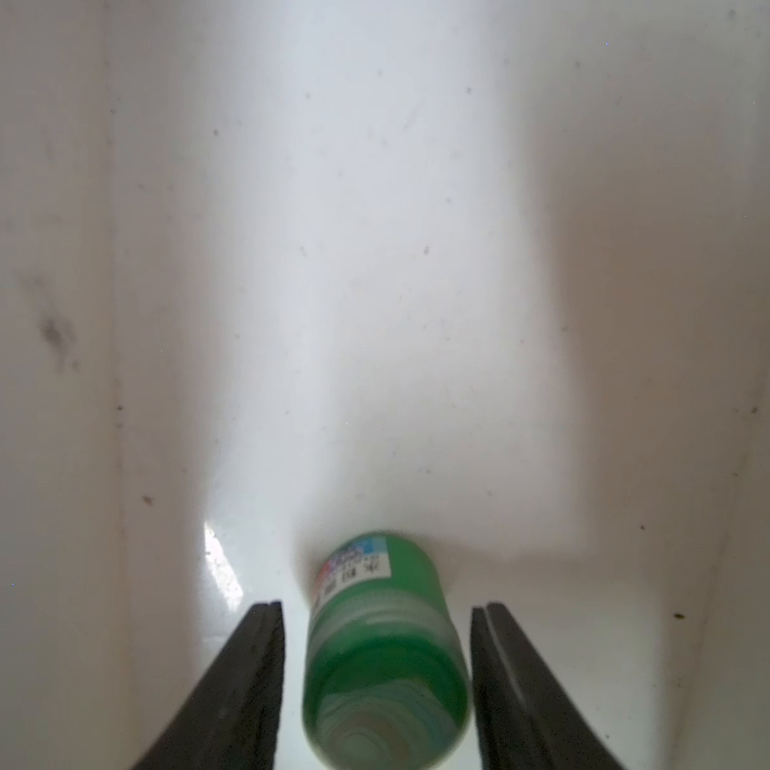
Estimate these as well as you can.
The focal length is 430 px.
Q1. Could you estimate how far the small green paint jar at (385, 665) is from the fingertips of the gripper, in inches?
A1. 0.5

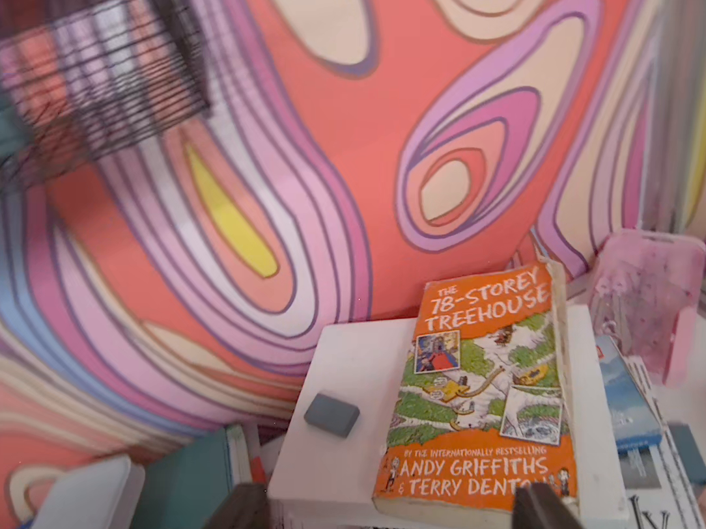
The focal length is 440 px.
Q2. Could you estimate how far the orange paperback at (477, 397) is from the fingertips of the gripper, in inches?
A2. 9.5

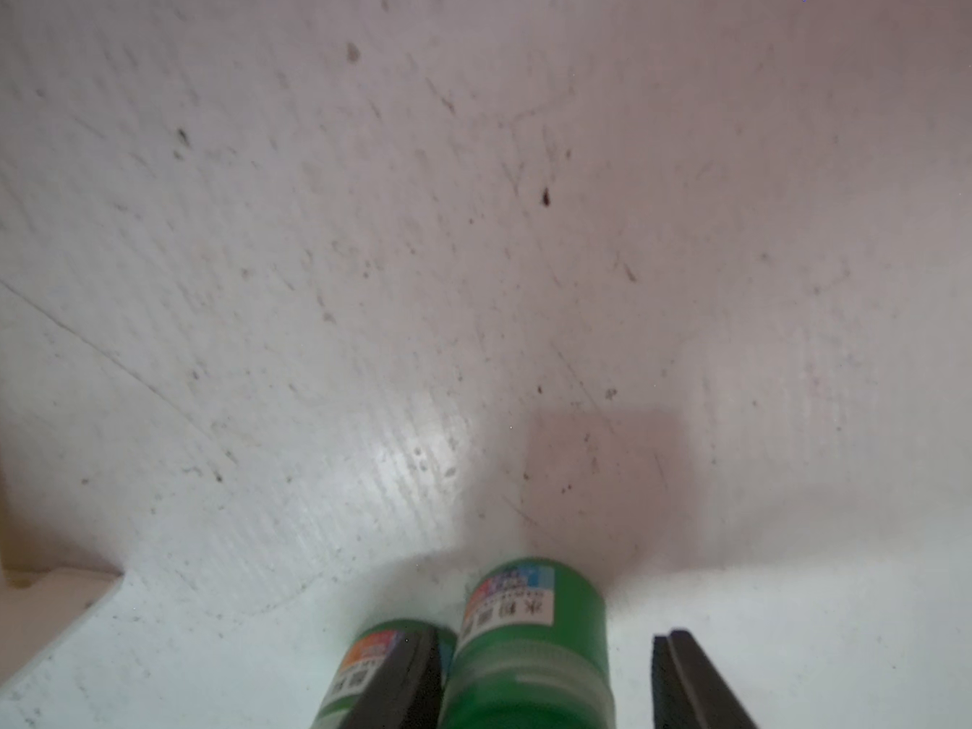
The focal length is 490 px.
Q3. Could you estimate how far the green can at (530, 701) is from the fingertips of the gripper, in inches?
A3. 0.6

